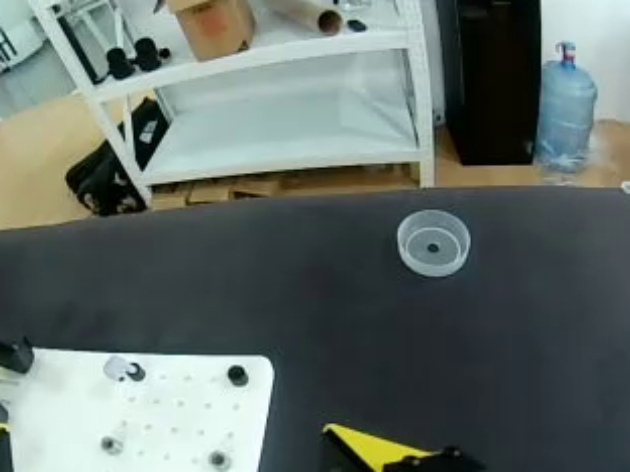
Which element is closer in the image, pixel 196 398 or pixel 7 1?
pixel 196 398

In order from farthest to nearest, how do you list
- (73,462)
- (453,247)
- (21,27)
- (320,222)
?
(21,27) > (320,222) > (453,247) > (73,462)

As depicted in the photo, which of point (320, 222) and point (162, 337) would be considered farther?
point (320, 222)

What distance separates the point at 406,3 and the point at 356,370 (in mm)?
1130

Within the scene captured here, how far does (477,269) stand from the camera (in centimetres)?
32.7

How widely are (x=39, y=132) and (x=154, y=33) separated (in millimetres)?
1900

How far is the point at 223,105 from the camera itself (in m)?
1.952

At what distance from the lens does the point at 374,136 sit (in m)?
1.553

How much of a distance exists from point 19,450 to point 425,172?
147.0cm

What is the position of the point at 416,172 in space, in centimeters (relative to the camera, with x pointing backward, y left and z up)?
(-160.0, -39.9, 24.3)

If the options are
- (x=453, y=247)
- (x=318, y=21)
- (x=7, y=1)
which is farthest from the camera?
(x=7, y=1)

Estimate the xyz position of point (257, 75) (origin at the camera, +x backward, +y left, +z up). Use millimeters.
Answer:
(-1865, 224, 739)

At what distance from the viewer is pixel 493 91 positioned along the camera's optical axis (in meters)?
1.365

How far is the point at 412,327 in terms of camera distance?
0.979ft

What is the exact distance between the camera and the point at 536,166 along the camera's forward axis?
61.02 inches

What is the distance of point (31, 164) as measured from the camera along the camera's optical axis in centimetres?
240.9

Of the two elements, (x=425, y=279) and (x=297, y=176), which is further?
(x=297, y=176)

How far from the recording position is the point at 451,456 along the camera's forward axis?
82 mm

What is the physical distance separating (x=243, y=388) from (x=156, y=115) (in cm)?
194.1

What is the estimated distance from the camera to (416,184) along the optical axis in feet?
5.147

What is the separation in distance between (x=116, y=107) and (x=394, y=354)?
3.015m

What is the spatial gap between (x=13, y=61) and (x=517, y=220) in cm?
425.6

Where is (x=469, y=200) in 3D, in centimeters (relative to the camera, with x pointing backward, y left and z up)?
(-38.2, -14.7, 3.5)
